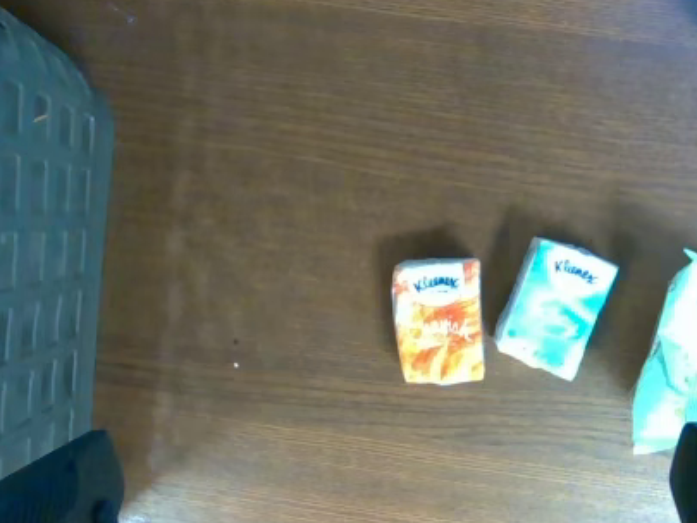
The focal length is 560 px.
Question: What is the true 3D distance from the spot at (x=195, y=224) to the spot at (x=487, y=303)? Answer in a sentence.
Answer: The 3D distance between the spot at (x=195, y=224) and the spot at (x=487, y=303) comes to 0.203 metres.

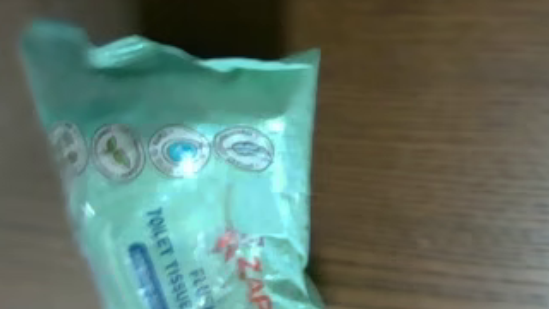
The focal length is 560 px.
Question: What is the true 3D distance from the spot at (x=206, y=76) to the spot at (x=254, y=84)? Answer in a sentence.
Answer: The 3D distance between the spot at (x=206, y=76) and the spot at (x=254, y=84) comes to 0.010 metres.

